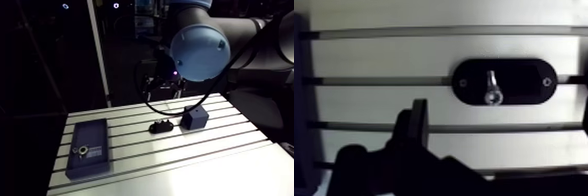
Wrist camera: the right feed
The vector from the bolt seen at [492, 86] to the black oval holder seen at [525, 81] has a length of five centimetres.
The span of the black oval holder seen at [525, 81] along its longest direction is eleven centimetres.
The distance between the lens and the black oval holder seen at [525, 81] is thirty-one centimetres.
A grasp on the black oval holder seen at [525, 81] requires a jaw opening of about four centimetres.
